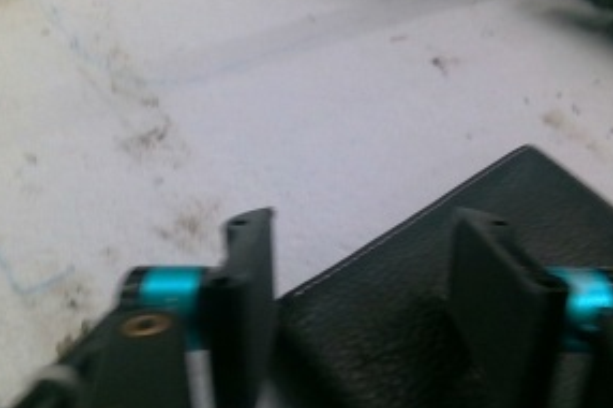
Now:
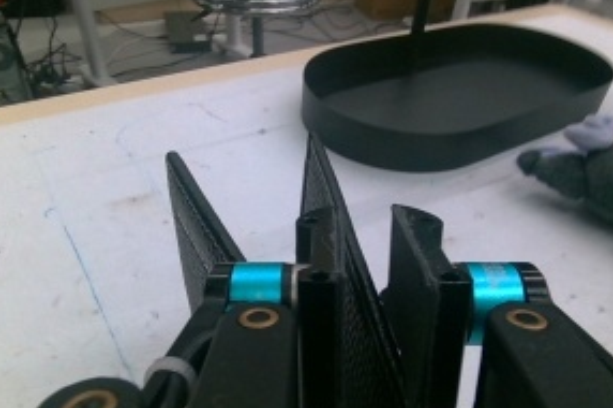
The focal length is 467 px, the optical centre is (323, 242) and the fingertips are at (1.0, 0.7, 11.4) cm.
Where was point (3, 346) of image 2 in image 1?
out of view
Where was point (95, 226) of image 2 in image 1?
out of view
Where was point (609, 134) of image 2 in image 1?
out of view
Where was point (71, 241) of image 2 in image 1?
out of view
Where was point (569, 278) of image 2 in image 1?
[606, 108]
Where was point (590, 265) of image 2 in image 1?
out of view
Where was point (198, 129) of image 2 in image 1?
out of view
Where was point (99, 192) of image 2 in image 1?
out of view
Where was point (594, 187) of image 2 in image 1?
out of view
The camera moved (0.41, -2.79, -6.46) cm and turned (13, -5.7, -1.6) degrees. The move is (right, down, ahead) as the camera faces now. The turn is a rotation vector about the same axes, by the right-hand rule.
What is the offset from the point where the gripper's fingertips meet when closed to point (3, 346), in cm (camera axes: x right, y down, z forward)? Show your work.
Same point in image 1: out of view, so can't triangulate
Estimated depth ≈ 19.7 cm
Right of the camera ≈ -13.7 cm
Down from the camera ≈ 4.4 cm
Offset = (right, down, depth) - fingertips = (-13.7, 4.4, 19.7) - (1.0, 0.7, 11.4) = (-14.7, 3.7, 8.3) cm
Between the fingers? no
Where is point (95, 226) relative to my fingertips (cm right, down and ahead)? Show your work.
Same point in image 1: out of view, so can't triangulate
Estimated depth ≈ 25.6 cm
Right of the camera = (x - centre x) × depth / focal length = (95 - 323) × 25.6 / 467 = -12.5 cm
Down from the camera = (y - centre y) × depth / focal length = (226 - 242) × 25.6 / 467 = -0.9 cm
Offset = (right, down, depth) - fingertips = (-12.5, -0.9, 25.6) - (1.0, 0.7, 11.4) = (-13.5, -1.6, 14.2) cm
Between the fingers? no
